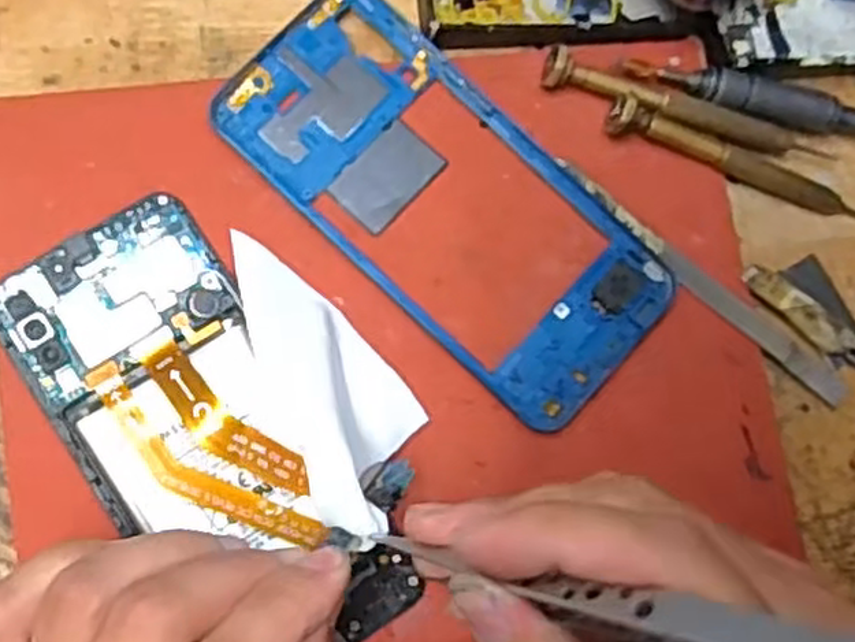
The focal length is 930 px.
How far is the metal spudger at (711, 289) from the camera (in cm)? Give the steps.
Edge pixels: (557, 162), (844, 387)
True size ≈ 12.5 cm
Apparent size = √((844 − 557)² + (387 − 162)²) = 365 px
Depth = focal length × true size ÷ apparent size = 930 × 12.5 ÷ 365 = 31.8 cm
